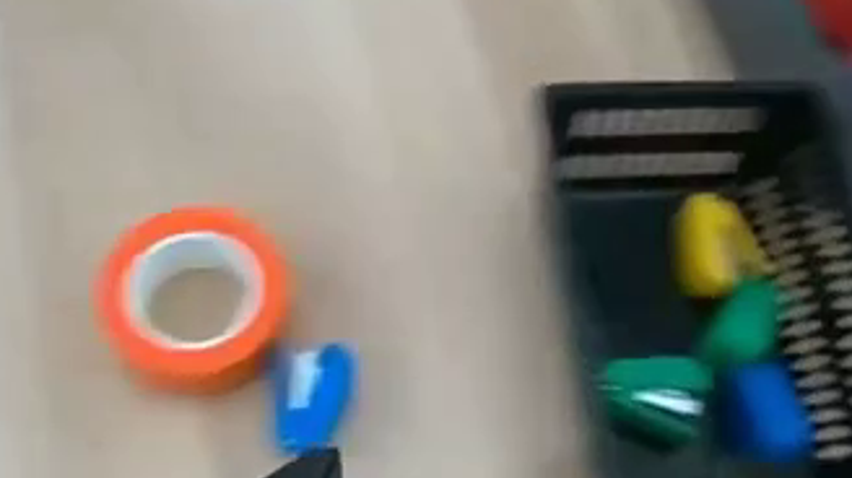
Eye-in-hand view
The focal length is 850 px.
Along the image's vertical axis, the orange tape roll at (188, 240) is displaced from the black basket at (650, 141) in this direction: down.
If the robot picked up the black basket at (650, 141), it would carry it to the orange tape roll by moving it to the left in the frame.
